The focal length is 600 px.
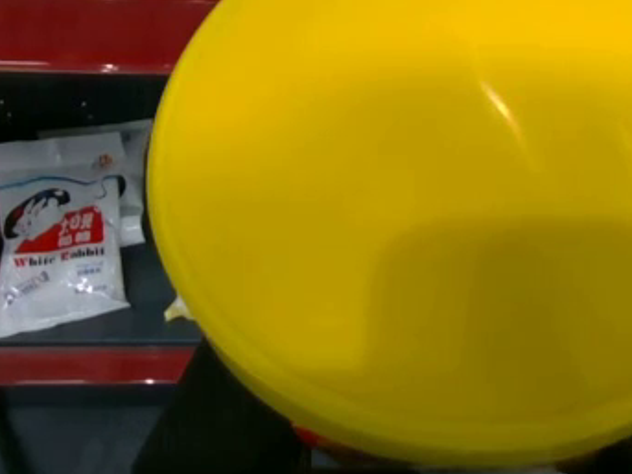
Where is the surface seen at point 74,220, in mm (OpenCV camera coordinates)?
(-252, -18, 661)

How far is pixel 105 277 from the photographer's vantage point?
64.8 cm

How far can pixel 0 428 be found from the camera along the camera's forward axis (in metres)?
0.980

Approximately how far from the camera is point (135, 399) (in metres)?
1.000

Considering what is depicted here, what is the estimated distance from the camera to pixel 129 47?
292 millimetres

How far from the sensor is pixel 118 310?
646 mm

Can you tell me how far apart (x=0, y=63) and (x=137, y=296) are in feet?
1.270

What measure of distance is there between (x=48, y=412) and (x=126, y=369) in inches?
17.23

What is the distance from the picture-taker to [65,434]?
3.207 ft

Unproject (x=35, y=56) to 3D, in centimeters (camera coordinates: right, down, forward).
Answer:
(-13.2, -8.6, 29.6)

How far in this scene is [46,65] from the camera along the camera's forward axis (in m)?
0.298

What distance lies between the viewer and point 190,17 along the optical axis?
0.936 feet

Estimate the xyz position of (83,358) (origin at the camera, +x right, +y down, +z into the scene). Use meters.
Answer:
(-0.231, 0.122, 0.638)

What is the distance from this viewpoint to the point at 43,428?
984 millimetres
